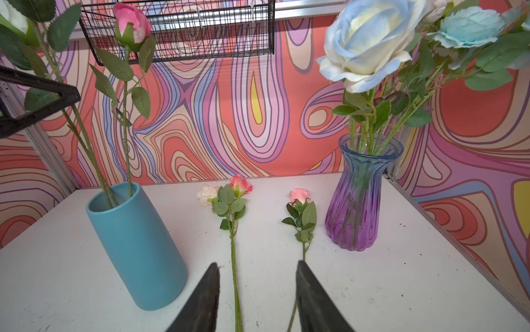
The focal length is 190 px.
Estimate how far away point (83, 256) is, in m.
0.453
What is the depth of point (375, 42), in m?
0.150
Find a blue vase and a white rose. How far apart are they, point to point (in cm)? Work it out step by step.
Blue vase: at (135, 238), depth ≈ 27.2 cm
White rose: at (207, 194), depth ≈ 54.4 cm
Offset across the image ≈ 4.2 cm
Depth offset = 54.4 - 27.2 = 27.2 cm
Total distance = √(offset across the image² + depth offset²) = √(4.2² + 27.2²) = 27.5 cm
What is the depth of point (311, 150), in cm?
65.6
